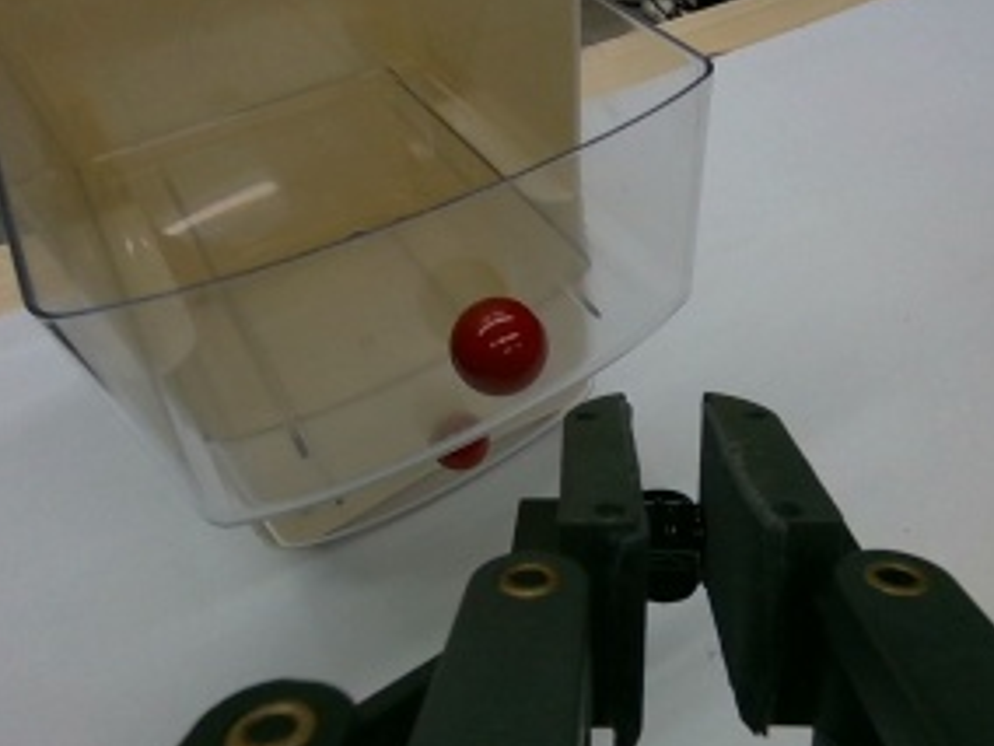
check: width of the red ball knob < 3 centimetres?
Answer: Yes.
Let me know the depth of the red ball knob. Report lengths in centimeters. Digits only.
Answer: 13.0
